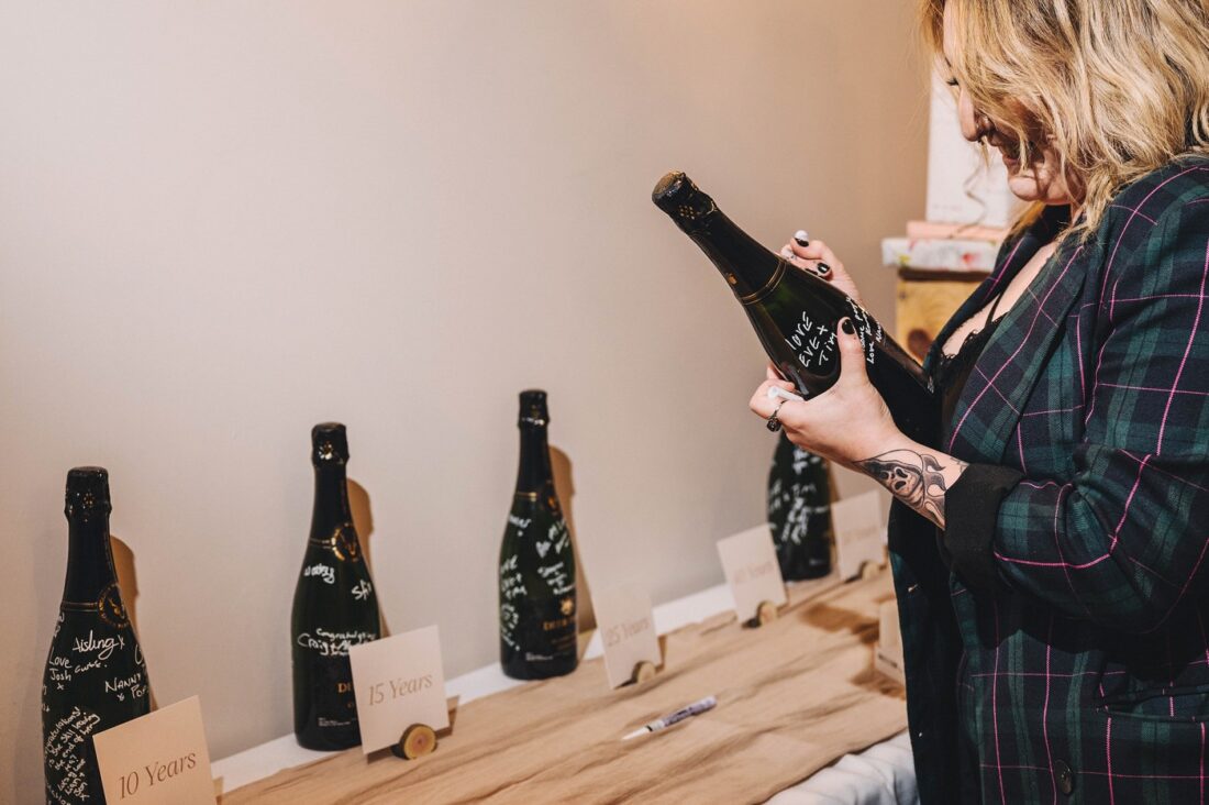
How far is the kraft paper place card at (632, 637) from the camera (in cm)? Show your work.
Edges: (618, 587), (636, 682)
Physical size ≈ 11.6 cm
Apparent size = √((636 - 618)² + (682 - 587)²) = 97 px
Focal length ≈ 1070 px
Depth = focal length · physical size / apparent size = 1070 · 11.6 / 97 = 128.0 cm
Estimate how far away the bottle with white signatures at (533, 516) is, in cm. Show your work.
Edges: (539, 388), (537, 681)
Physical size ≈ 35.5 cm
Apparent size = √((539 - 537)² + (681 - 388)²) = 293 px
Depth = focal length · physical size / apparent size = 1070 · 35.5 / 293 = 129.6 cm
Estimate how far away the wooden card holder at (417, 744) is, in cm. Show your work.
Edges: (391, 746), (437, 746)
Physical size ≈ 4.8 cm
Apparent size = 437 - 391 = 46 px
Depth = focal length · physical size / apparent size = 1070 · 4.8 / 46 = 111.7 cm
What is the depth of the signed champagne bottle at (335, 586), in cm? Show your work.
Edges: (337, 421), (335, 752)
Physical size ≈ 34.9 cm
Apparent size = √((337 - 335)² + (752 - 421)²) = 331 px
Depth = focal length · physical size / apparent size = 1070 · 34.9 / 331 = 112.8 cm
